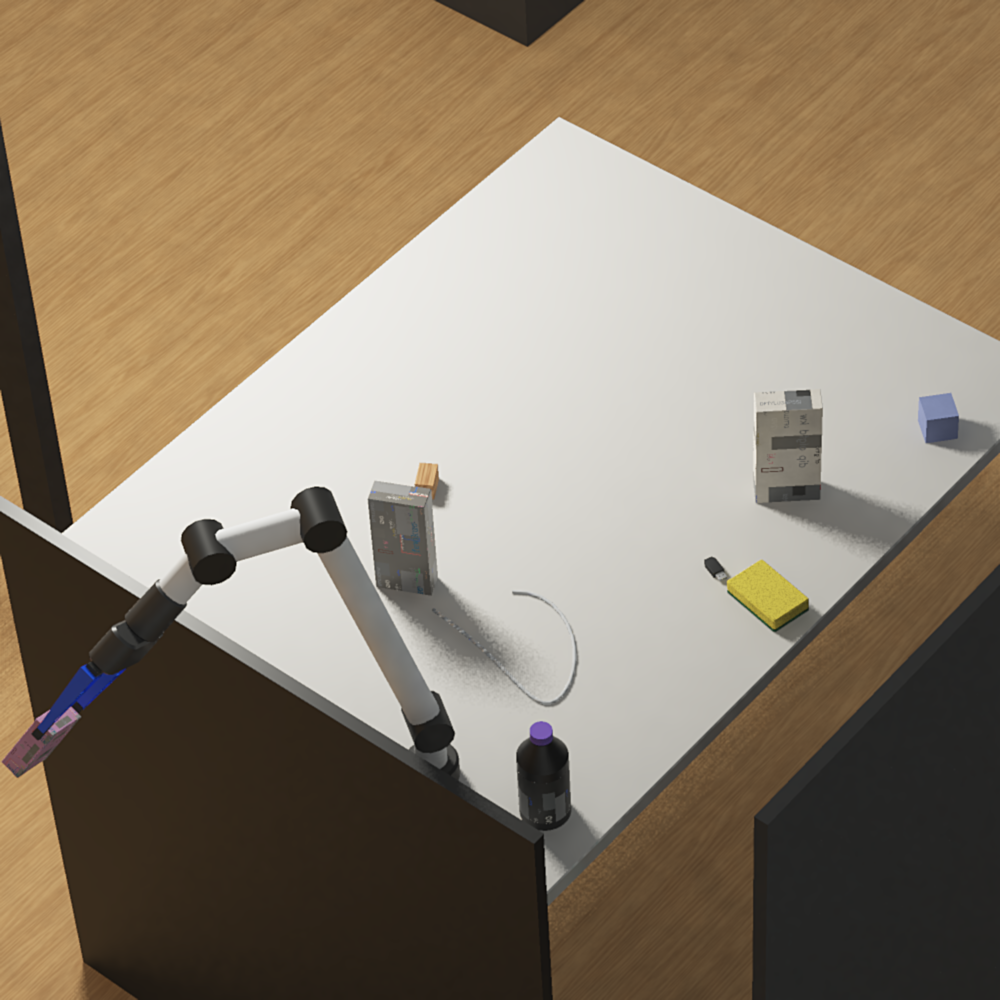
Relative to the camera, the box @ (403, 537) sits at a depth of 17 feet.
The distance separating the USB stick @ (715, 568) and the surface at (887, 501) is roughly 1 foot.
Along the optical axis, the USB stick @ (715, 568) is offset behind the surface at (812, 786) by 3 feet.
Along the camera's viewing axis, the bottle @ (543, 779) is 16 feet out.
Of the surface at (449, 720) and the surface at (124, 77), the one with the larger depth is the surface at (124, 77).
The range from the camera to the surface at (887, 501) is 18 feet.
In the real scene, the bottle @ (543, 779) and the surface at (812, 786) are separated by 2 feet, point to point.
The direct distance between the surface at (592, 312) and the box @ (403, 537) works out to 2 feet.
